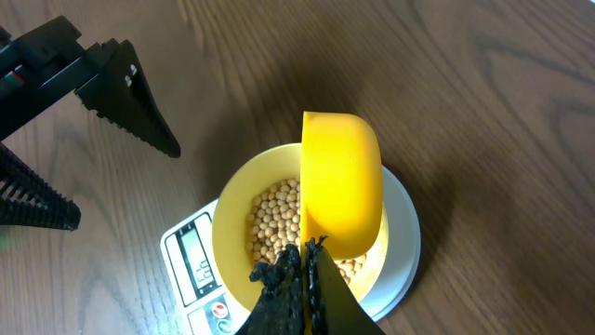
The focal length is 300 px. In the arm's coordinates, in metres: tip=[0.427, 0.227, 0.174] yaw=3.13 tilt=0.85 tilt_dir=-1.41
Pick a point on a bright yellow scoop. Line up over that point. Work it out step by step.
Bright yellow scoop: pixel (341, 166)
Spot straight below the gripper: (334, 288)
Offset right in the image ≈ 0.017 m
Offset up in the image ≈ 0.039 m
Image right, in the arm's axes = (cos(yaw), sin(yaw)) = (cos(3.13), sin(3.13)) = (-1.000, 0.012)
Image up, in the arm's axes = (-sin(yaw), cos(yaw)) = (-0.012, -1.000)
Move = offset right × image right + offset up × image up = 0.017 × (-1.000, 0.012) + 0.039 × (-0.012, -1.000) = (-0.017, -0.039) m
New position = tip + move = (0.427, 0.227) + (-0.017, -0.039) = (0.410, 0.188) m
Length of the move = √((-0.017)² + (-0.039)²) = 0.043 m
Lined up before moving (within 0.02 m)? 0.043 ≥ 0.02, so no
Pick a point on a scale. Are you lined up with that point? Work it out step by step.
Scale: pixel (214, 314)
Spot straight below the gripper: (334, 288)
Offset right in the image ≈ -0.101 m
Offset up in the image ≈ -0.022 m
Image right, in the arm's axes = (cos(yaw), sin(yaw)) = (cos(3.13), sin(3.13)) = (-1.000, 0.012)
Image up, in the arm's axes = (-sin(yaw), cos(yaw)) = (-0.012, -1.000)
Move = offset right × image right + offset up × image up = -0.101 × (-1.000, 0.012) + (-0.022) × (-0.012, -1.000) = (0.101, 0.021) m
New position = tip + move = (0.427, 0.227) + (0.101, 0.021) = (0.528, 0.248) m
Length of the move = √(0.101² + 0.021²) = 0.103 m
Lined up (within 0.02 m)? 0.103 ≥ 0.02, so no
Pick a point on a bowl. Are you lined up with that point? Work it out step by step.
Bowl: pixel (273, 167)
Spot straight below the gripper: (334, 288)
Offset right in the image ≈ -0.037 m
Offset up in the image ≈ 0.083 m
Image right, in the arm's axes = (cos(yaw), sin(yaw)) = (cos(3.13), sin(3.13)) = (-1.000, 0.012)
Image up, in the arm's axes = (-sin(yaw), cos(yaw)) = (-0.012, -1.000)
Move = offset right × image right + offset up × image up = -0.037 × (-1.000, 0.012) + 0.083 × (-0.012, -1.000) = (0.036, -0.083) m
New position = tip + move = (0.427, 0.227) + (0.036, -0.083) = (0.463, 0.144) m
Length of the move = √(0.036² + (-0.083)²) = 0.090 m
Lined up (within 0.02 m)? 0.090 ≥ 0.02, so no
